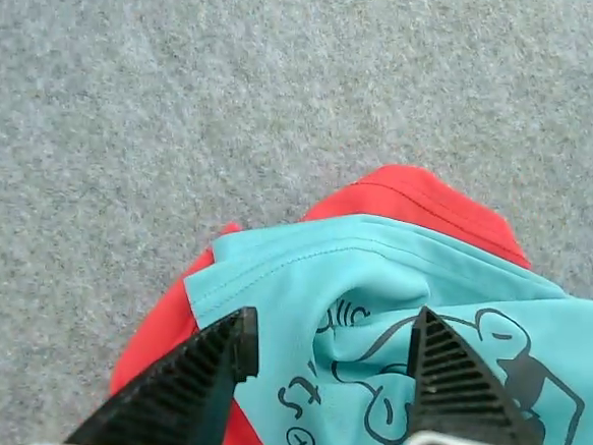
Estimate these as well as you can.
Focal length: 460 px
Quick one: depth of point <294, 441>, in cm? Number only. 16.5
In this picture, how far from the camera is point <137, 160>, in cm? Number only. 21.9
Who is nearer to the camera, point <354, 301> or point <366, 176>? point <354, 301>
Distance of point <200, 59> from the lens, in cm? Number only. 23.2
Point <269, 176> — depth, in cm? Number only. 23.3
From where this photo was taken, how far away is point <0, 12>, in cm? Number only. 21.2
